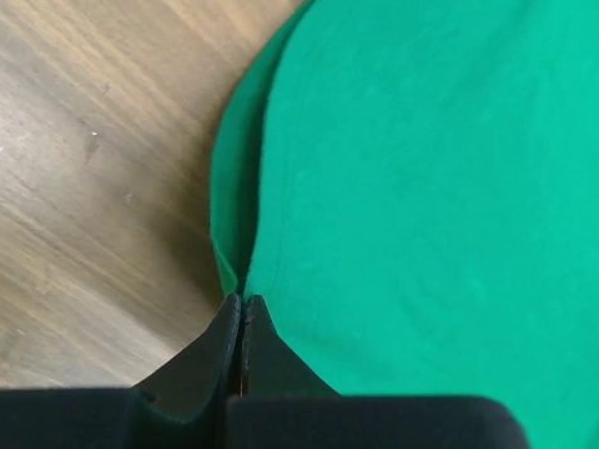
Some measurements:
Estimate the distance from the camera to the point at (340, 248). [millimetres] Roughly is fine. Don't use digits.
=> two hundred seventy-eight millimetres
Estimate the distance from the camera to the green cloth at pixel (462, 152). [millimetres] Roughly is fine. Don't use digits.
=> three hundred forty-four millimetres
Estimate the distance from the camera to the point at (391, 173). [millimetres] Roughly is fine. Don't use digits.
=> three hundred one millimetres
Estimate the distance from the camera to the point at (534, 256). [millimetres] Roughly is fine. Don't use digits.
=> four hundred ten millimetres
